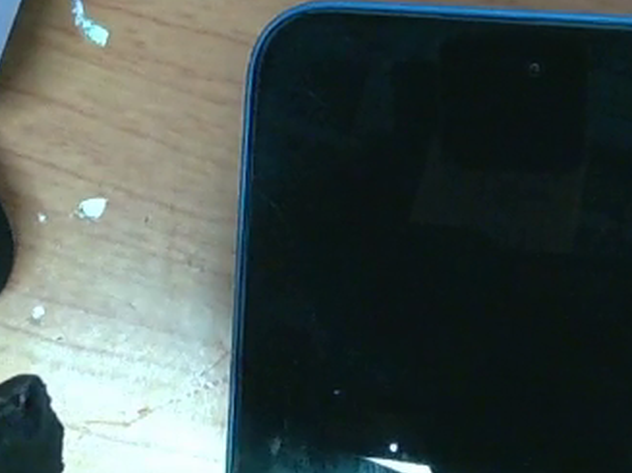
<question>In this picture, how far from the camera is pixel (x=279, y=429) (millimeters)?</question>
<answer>Roughly 122 millimeters from the viewpoint.</answer>
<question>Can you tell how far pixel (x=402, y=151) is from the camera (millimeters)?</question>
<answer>Pixel (x=402, y=151) sits about 111 millimeters away.</answer>
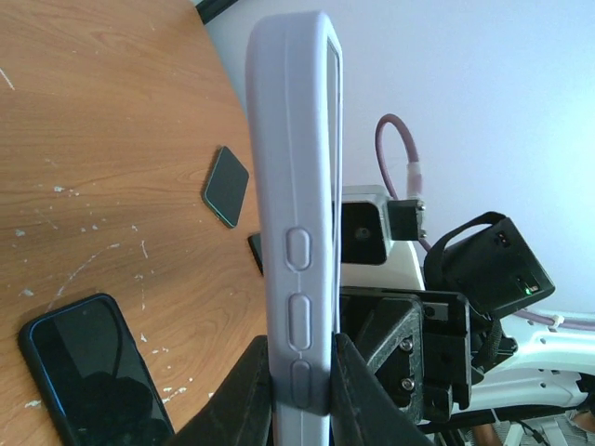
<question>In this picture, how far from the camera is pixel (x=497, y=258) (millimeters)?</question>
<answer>Roughly 241 millimeters from the viewpoint.</answer>
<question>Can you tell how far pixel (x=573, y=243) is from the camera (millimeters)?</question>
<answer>Pixel (x=573, y=243) sits about 651 millimeters away.</answer>
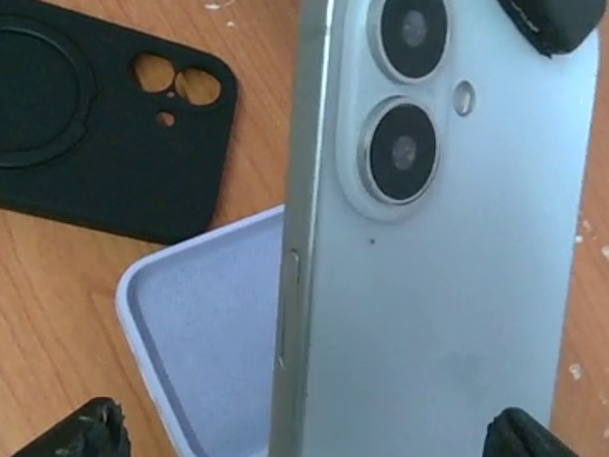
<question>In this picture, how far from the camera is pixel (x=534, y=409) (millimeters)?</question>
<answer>Roughly 130 millimeters from the viewpoint.</answer>
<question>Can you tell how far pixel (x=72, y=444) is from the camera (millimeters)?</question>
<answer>Pixel (x=72, y=444) sits about 77 millimeters away.</answer>
